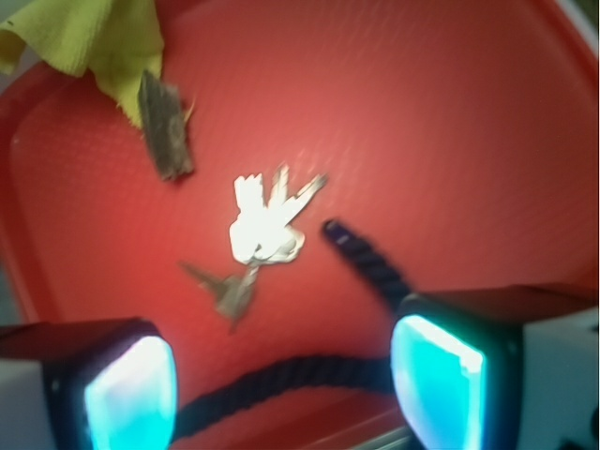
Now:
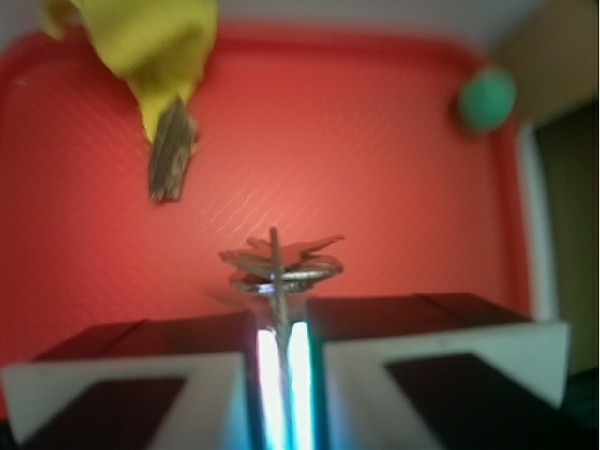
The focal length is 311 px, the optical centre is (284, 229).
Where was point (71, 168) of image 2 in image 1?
[88, 192]
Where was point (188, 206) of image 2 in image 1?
[207, 175]
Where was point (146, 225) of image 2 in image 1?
[175, 213]
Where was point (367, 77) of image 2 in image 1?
out of view
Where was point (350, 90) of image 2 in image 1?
out of view
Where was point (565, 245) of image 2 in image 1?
out of view
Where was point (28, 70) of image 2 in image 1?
[16, 126]
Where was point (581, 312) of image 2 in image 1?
out of view
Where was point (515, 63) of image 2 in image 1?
out of view
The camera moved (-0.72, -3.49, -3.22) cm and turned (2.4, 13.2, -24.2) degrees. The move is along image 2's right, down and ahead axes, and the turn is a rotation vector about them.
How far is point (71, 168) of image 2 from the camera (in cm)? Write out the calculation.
In image 1: (88, 192)
Lens distortion: too large to triangulate
Depth by eye ≈ 19.6 cm
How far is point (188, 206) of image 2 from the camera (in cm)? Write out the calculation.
In image 1: (207, 175)
Lens distortion: small
Corrected for the turn = (207, 175) rotated by (-2.4, -13.2, 24.2) degrees = (158, 140)
Shift in y = 140 − 206 = -66 px
Pixels from centre = 140 − 229 = -89 px
Depth = (focal length × move down − pixels from centre × move ahead) ÷ shift = (311 × (-3.49) − (-89) × (-3.22)) ÷ (-66) = (-1085.39 − 286.58) ÷ (-66) = -1371.97 ÷ (-66) = 20.8 cm
